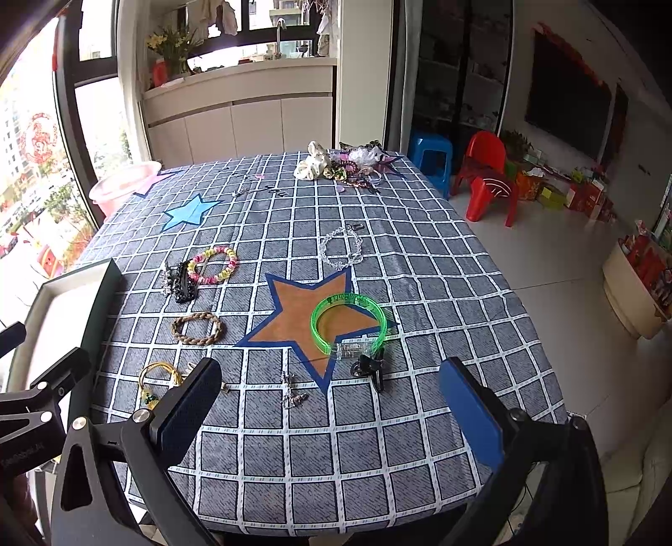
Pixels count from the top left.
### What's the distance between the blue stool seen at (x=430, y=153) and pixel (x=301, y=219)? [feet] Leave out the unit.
4.6

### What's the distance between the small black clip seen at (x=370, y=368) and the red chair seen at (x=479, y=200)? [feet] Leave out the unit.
5.0

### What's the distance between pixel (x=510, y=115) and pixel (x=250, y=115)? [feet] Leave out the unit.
7.0

